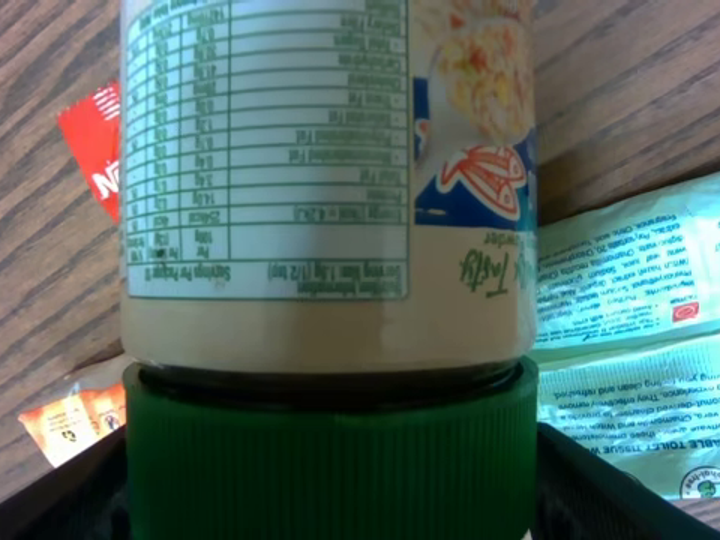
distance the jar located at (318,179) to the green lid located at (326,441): 31 millimetres
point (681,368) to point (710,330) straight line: 10 millimetres
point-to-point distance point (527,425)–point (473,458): 13 millimetres
